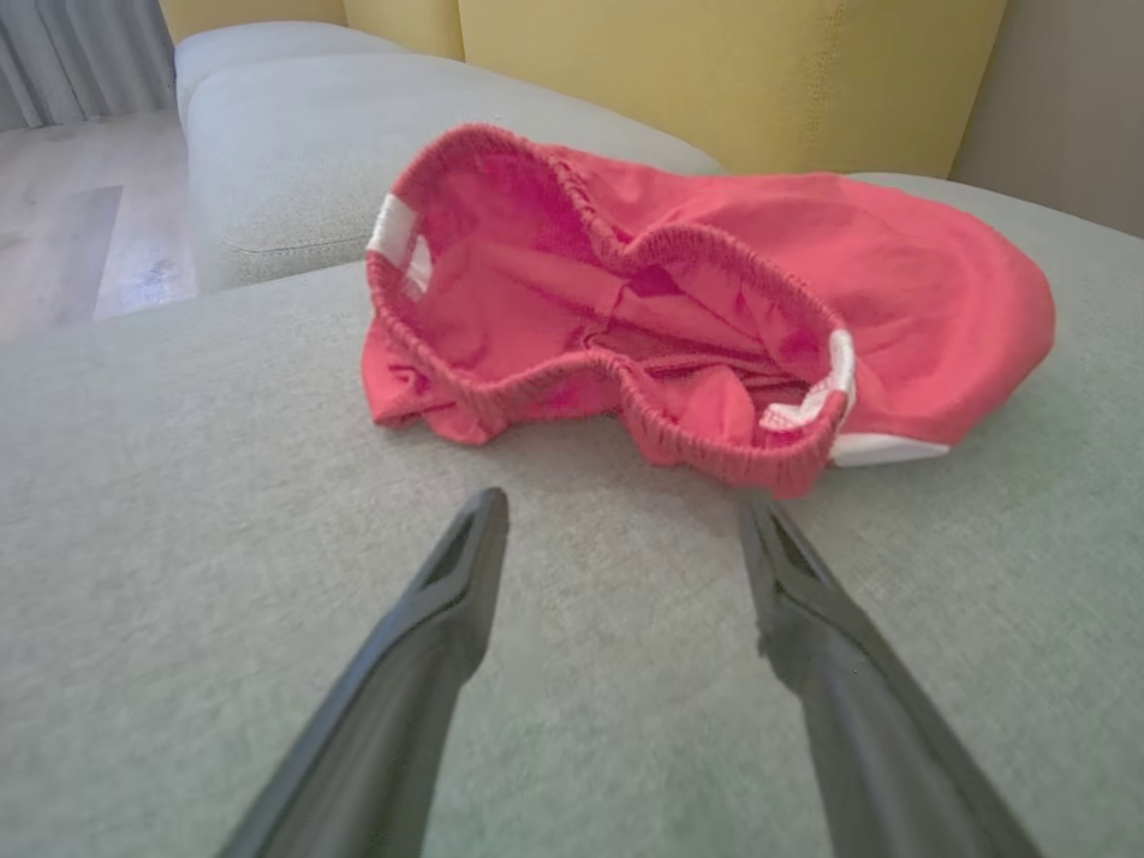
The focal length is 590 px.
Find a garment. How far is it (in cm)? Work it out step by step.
Pixel: (792, 316)
Edges: (368, 263), (1028, 371)
Size in pixels = sqrt((1028 - 368)^2 + (371 - 263)^2) = 669 px
Actual size: about 21.1 cm
Distance = focal length * actual size / size in pixels = 590 * 21.1 / 669 = 18.6 cm
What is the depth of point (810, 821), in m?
0.120
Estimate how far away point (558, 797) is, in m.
0.121
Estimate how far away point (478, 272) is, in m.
0.213
